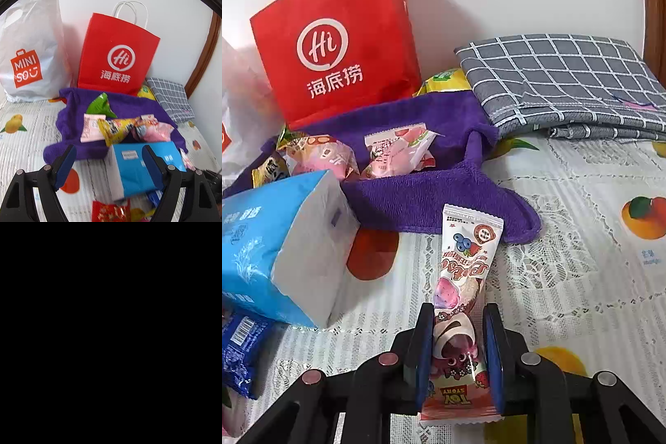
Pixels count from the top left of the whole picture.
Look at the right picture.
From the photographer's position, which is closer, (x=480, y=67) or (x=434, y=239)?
(x=434, y=239)

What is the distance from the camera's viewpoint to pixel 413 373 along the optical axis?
0.068m

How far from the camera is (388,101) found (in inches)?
13.21

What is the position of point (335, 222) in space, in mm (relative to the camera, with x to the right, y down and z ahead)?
(-72, -1, 158)

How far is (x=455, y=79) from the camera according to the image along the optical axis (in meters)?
0.321

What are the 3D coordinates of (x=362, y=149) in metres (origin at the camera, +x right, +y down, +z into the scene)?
(-0.100, -0.090, 0.291)

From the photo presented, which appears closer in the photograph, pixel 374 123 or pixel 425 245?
pixel 425 245

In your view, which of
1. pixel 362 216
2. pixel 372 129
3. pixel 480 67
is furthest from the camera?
pixel 372 129

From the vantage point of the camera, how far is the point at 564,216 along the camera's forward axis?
0.537 feet

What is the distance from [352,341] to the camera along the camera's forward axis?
0.124 meters

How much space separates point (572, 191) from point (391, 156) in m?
0.146

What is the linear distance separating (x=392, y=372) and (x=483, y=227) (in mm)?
94

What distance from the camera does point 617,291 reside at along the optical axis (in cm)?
11.5

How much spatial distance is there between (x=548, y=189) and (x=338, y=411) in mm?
195

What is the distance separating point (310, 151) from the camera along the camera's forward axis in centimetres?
19.9

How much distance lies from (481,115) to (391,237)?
5.84 inches

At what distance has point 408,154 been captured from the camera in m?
0.193
